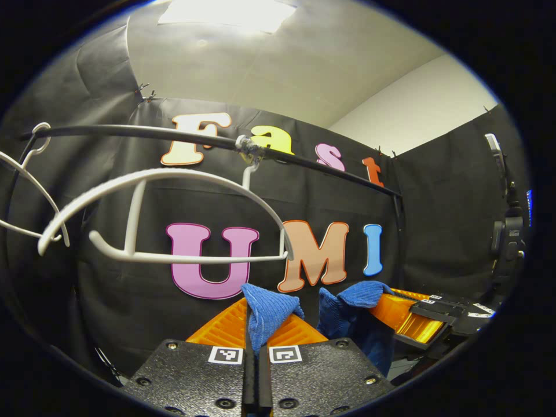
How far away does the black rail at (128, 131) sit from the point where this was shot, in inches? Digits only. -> 5.7
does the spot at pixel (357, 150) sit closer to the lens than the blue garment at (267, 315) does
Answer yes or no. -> no
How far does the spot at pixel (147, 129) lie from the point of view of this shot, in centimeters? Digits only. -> 15.9
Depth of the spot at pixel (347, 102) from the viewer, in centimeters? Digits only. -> 168.1
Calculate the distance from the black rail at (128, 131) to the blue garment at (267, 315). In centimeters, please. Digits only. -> 25.4
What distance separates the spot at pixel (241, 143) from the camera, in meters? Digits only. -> 0.223
